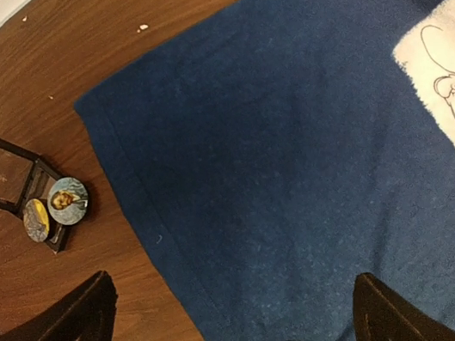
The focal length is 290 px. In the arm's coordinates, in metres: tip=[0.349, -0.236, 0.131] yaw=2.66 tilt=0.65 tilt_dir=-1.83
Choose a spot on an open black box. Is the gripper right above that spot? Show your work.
Open black box: at (0, 173)
Where the gripper would land: (259, 244)
Error right in the picture: about -0.305 m
Error up in the picture: about 0.049 m
Picture right, in the arm's axes = (cos(yaw), sin(yaw)) = (cos(2.66), sin(2.66)) = (-0.886, 0.463)
Picture up, in the arm's axes = (-sin(yaw), cos(yaw)) = (-0.463, -0.886)
Move = error right * picture right + error up * picture up = -0.305 * (-0.886, 0.463) + 0.049 * (-0.463, -0.886) = (0.248, -0.185) m
New position = tip + move = (0.349, -0.236) + (0.248, -0.185) = (0.597, -0.421) m
Length of the move = sqrt(0.248^2 + (-0.185)^2) = 0.309 m
Lined up (within 0.02 m)? 0.309 >= 0.02, so no
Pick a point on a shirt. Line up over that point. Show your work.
Shirt: at (292, 143)
Where the gripper would land: (259, 244)
Error right in the picture: about 0.026 m
Error up in the picture: about 0.078 m
Picture right, in the arm's axes = (cos(yaw), sin(yaw)) = (cos(2.66), sin(2.66)) = (-0.886, 0.463)
Picture up, in the arm's axes = (-sin(yaw), cos(yaw)) = (-0.463, -0.886)
Move = error right * picture right + error up * picture up = 0.026 * (-0.886, 0.463) + 0.078 * (-0.463, -0.886) = (-0.059, -0.057) m
New position = tip + move = (0.349, -0.236) + (-0.059, -0.057) = (0.290, -0.293) m
Length of the move = sqrt((-0.059)^2 + (-0.057)^2) = 0.082 m
Lined up already (within 0.02 m)? 0.082 >= 0.02, so no
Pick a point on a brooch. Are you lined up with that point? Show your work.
Brooch: at (68, 200)
Where the gripper would land: (259, 244)
Error right in the picture: about -0.169 m
Error up in the picture: about 0.028 m
Picture right, in the arm's axes = (cos(yaw), sin(yaw)) = (cos(2.66), sin(2.66)) = (-0.886, 0.463)
Picture up, in the arm's axes = (-sin(yaw), cos(yaw)) = (-0.463, -0.886)
Move = error right * picture right + error up * picture up = -0.169 * (-0.886, 0.463) + 0.028 * (-0.463, -0.886) = (0.137, -0.103) m
New position = tip + move = (0.349, -0.236) + (0.137, -0.103) = (0.486, -0.339) m
Length of the move = sqrt(0.137^2 + (-0.103)^2) = 0.171 m
Lined up (within 0.02 m)? 0.171 >= 0.02, so no
